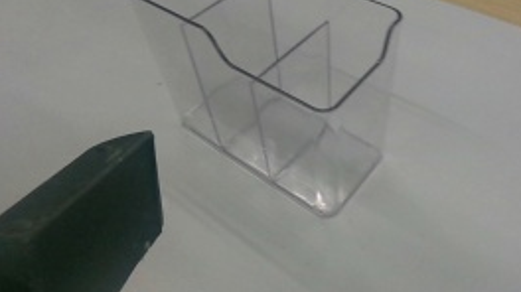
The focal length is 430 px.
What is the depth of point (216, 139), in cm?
26.0
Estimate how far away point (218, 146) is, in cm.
26.7
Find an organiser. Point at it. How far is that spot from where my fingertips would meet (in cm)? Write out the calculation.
Where the fingertips would meet: at (354, 144), depth ≈ 11.2 cm
Organiser: at (273, 44), depth ≈ 25.6 cm
Forward = object depth - fingertip depth = 25.6 - 11.2 = 14.4 cm
Right of the fingertips ≈ -3.7 cm
Down from the fingertips ≈ -5.1 cm
Distance = √(forward² + right² + down²) = √(14.4² + (-3.7)² + (-5.1)²) = 15.7 cm
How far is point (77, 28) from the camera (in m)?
0.365
